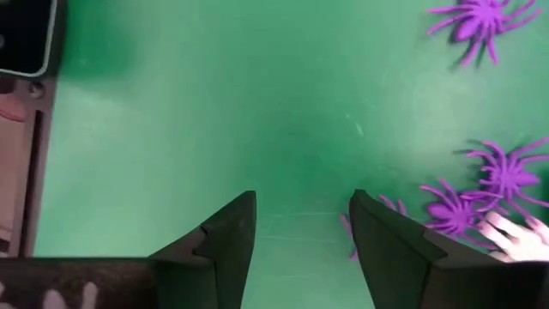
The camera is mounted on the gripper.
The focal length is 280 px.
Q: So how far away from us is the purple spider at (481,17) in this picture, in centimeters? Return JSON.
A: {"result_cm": 9.9}
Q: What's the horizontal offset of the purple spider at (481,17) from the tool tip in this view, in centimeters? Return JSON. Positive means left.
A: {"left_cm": -6.3}
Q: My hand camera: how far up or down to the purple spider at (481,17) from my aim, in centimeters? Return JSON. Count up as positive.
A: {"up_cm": 6.7}
